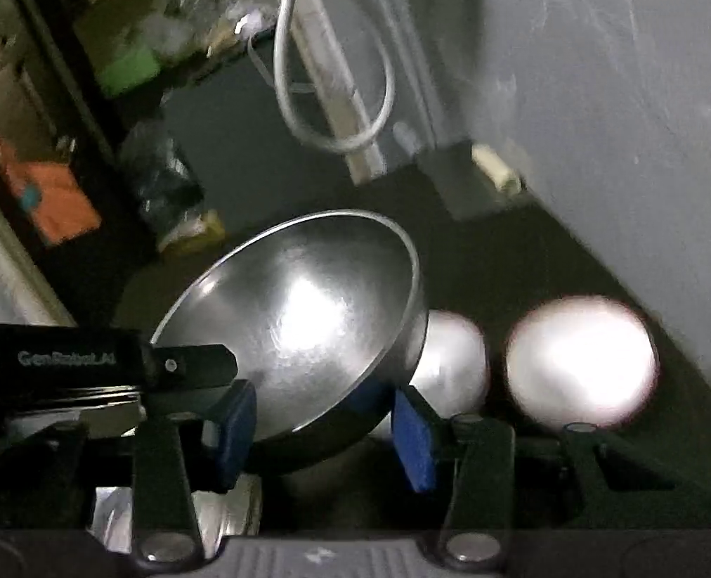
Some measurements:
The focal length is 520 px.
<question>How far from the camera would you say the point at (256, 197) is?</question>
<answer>130.9 centimetres.</answer>
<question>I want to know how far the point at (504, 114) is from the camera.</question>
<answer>46.6 centimetres.</answer>
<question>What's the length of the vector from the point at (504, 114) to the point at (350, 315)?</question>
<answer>34.7 centimetres.</answer>
